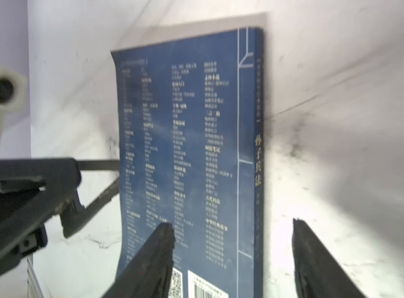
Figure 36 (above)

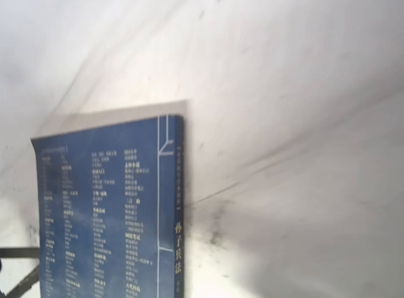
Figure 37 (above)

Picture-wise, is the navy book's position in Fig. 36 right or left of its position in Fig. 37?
right
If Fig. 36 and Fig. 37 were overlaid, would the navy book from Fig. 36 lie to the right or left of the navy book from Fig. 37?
right
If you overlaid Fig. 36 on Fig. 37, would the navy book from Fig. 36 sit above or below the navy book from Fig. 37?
above
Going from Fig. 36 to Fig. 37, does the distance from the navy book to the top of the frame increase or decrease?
increase
